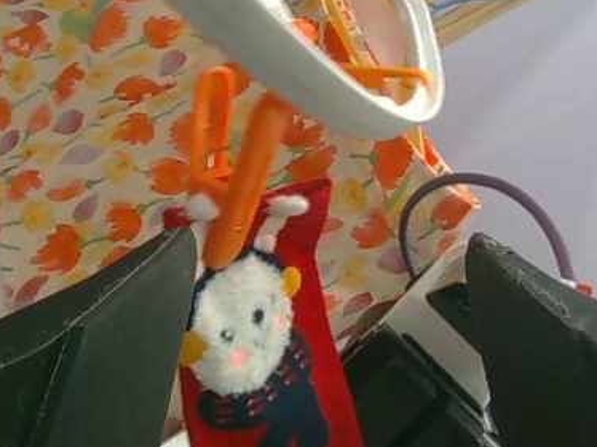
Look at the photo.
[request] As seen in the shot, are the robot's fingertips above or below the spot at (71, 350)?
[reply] above
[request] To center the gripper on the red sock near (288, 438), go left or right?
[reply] left
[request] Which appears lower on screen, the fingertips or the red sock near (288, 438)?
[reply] the red sock near (288, 438)
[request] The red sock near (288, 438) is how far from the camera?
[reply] 22.9 cm
